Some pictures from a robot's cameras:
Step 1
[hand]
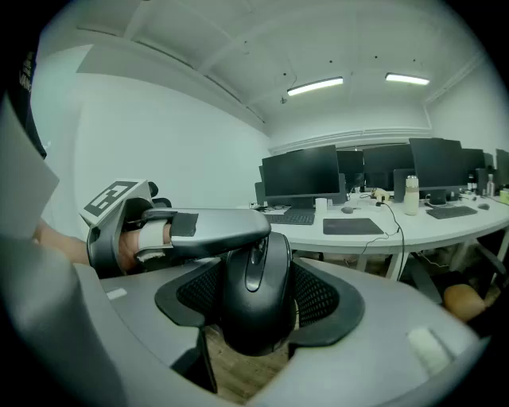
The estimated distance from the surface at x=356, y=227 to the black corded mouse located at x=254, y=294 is 57.6 centimeters.
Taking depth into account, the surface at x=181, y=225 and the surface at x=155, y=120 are 195.4 centimeters apart.
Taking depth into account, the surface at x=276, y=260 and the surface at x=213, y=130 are 239.1 centimeters apart.
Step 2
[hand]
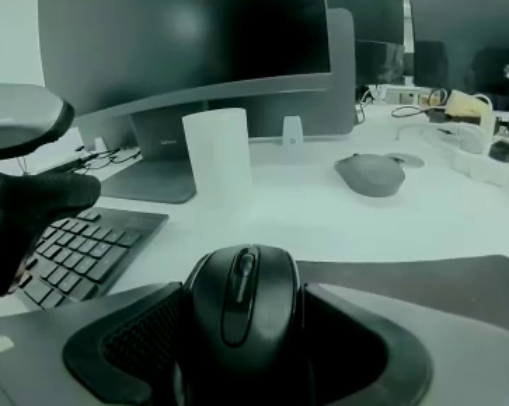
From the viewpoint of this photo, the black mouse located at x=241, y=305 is 9.9 centimeters away.
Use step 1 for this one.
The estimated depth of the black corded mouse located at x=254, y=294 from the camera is 8.2 centimeters.
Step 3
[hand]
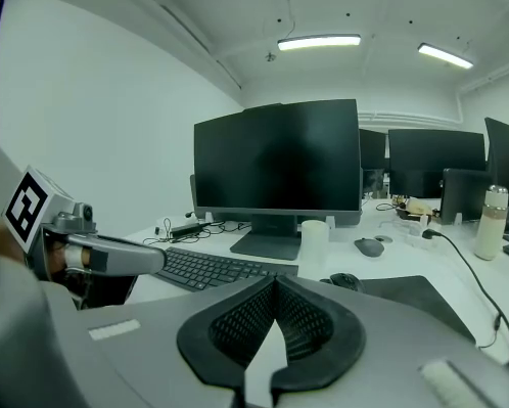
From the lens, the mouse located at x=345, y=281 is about 23.4 centimeters away.
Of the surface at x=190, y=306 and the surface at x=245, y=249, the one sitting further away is the surface at x=245, y=249.
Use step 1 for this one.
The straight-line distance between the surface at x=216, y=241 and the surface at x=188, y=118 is 219.8 centimeters.
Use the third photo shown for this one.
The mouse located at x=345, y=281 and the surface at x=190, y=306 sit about 27.3 centimeters from each other.
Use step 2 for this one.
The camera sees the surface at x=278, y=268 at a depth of 11.1 centimeters.
